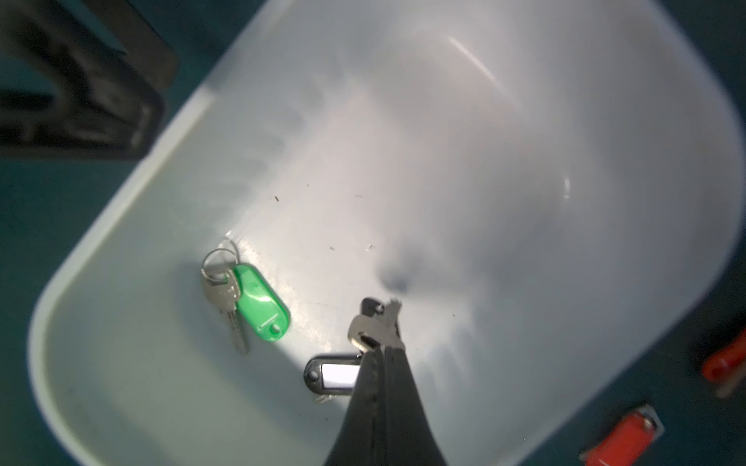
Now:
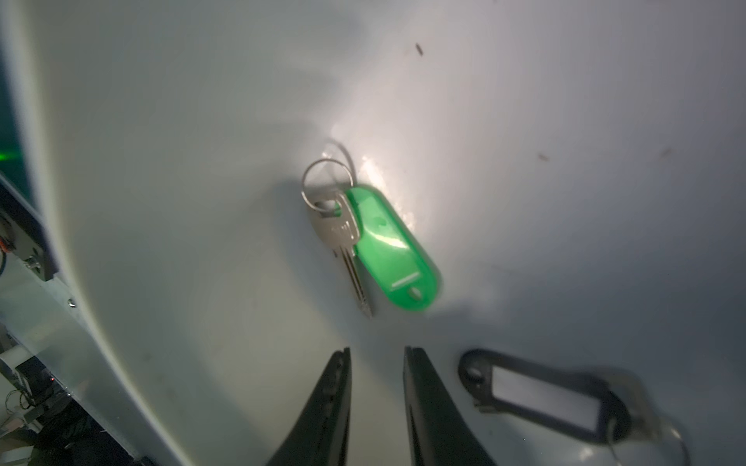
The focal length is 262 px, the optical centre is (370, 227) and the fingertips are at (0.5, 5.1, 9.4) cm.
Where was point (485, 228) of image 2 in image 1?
[312, 285]
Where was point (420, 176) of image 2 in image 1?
[278, 257]
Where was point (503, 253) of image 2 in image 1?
[321, 299]
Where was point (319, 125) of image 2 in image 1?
[218, 229]
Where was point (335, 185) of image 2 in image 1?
[225, 264]
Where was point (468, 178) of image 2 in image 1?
[302, 258]
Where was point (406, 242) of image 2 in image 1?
[270, 296]
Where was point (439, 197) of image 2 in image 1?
[288, 268]
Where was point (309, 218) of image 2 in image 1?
[202, 287]
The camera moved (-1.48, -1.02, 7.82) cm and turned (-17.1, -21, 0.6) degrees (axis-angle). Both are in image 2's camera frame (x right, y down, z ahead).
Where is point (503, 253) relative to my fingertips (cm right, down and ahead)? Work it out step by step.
Match in image 1: (321, 299)
Lens distortion: small
With the camera's turn undone = (321, 299) rotated by (17.1, 21, -0.6) degrees = (419, 218)
Disparity in x = 419 - 503 = -84 px
Pixels from centre = 419 - 370 = 49 px
Depth = (focal length · move right - pixels from centre · move ahead) / disparity = (262 · (-1.48) - 49 · 7.82) / (-84) = (-387.76 - 383.18) / (-84) = -770.94 / (-84) = 9.2 cm
Right of the camera = (x - centre x) · depth / focal length = (503 - 370) · 9.2 / 262 = 4.7 cm
Down from the camera = (y - centre y) · depth / focal length = (253 - 227) · 9.2 / 262 = 0.9 cm
Offset = (right, down, depth) - fingertips = (4.7, 0.9, 9.2) - (0.5, 5.1, 9.4) = (4.2, -4.2, -0.2) cm
Between the fingers? no
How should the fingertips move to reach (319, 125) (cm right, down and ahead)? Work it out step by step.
Match in image 1: (218, 229)
Lens distortion: small, but non-square pixels can throw off triangulation
Estimated depth ≈ 8.5 cm
Right of the camera ≈ -1.6 cm
Down from the camera ≈ -3.1 cm
Offset = (right, down, depth) - fingertips = (-1.6, -3.1, 8.5) - (0.5, 5.1, 9.4) = (-2.1, -8.2, -0.9) cm
Between the fingers? no
